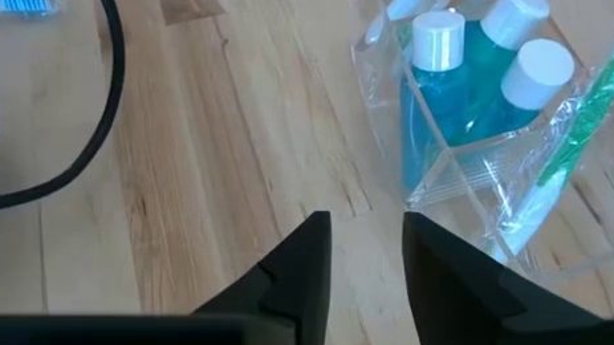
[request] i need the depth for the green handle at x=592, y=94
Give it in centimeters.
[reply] ~16 centimeters
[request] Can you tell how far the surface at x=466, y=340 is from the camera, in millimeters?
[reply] ~68 millimeters
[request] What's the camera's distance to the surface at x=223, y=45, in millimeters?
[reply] ~285 millimeters
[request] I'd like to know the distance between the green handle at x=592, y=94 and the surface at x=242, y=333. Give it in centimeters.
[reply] ~17 centimeters
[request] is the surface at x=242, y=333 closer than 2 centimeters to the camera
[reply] no
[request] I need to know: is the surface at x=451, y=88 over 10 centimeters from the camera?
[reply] yes
